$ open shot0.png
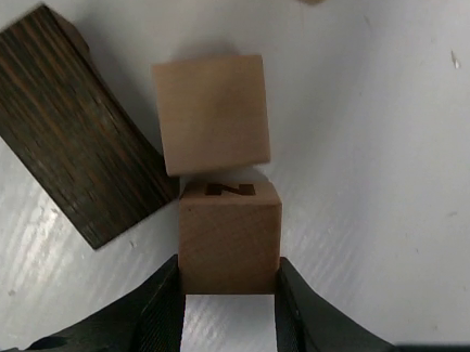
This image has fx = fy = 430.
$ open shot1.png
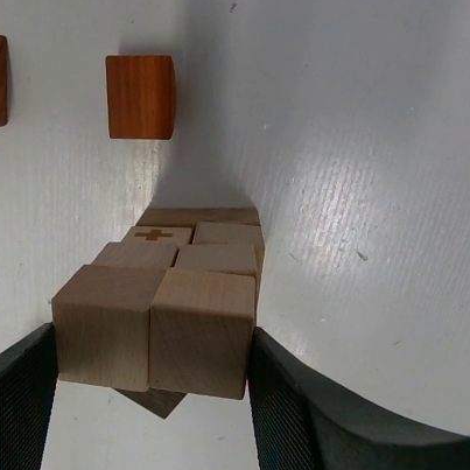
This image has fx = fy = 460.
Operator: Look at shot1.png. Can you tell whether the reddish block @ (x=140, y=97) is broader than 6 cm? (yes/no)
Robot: no
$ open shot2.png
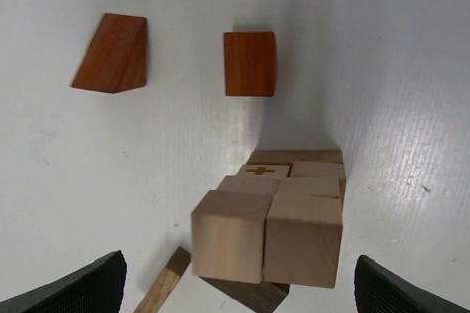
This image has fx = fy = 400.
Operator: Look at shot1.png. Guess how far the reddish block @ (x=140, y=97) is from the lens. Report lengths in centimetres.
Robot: It's 21 cm away.
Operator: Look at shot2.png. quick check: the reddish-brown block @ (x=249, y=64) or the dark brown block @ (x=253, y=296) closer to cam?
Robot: Going with the reddish-brown block.
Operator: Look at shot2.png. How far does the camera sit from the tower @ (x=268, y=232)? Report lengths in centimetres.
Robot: 16 cm, roughly.
